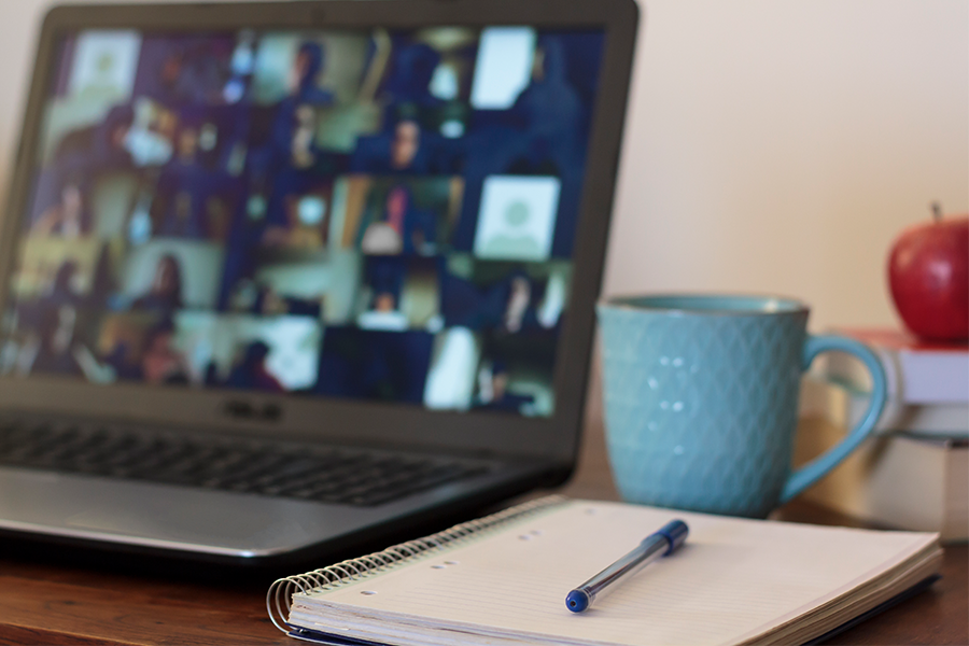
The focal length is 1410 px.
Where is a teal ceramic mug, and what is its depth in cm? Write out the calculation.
Pixel: (715, 401)
Endpoints: (603, 381), (872, 426)
Apparent size = √((872 - 603)² + (426 - 381)²) = 273 px
Physical size ≈ 11.8 cm
Distance = focal length × physical size / apparent size = 1410 × 11.8 / 273 = 60.9 cm
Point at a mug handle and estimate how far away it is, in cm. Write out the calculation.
Pixel: (856, 432)
Endpoints: (783, 503), (860, 343)
Apparent size = √((860 - 783)² + (503 - 343)²) = 178 px
Physical size ≈ 7.7 cm
Distance = focal length × physical size / apparent size = 1410 × 7.7 / 178 = 61.0 cm
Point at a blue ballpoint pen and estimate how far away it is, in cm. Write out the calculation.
Pixel: (629, 564)
Endpoints: (565, 606), (686, 525)
Apparent size = √((686 - 565)² + (606 - 525)²) = 146 px
Physical size ≈ 5.1 cm
Distance = focal length × physical size / apparent size = 1410 × 5.1 / 146 = 49.3 cm
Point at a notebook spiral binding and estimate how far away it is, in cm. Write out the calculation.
Pixel: (389, 558)
Endpoints: (266, 603), (563, 497)
Apparent size = √((563 - 266)² + (603 - 497)²) = 315 px
Physical size ≈ 11.5 cm
Distance = focal length × physical size / apparent size = 1410 × 11.5 / 315 = 51.5 cm
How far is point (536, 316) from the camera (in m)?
0.694
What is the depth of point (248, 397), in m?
0.731
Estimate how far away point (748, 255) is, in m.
0.844
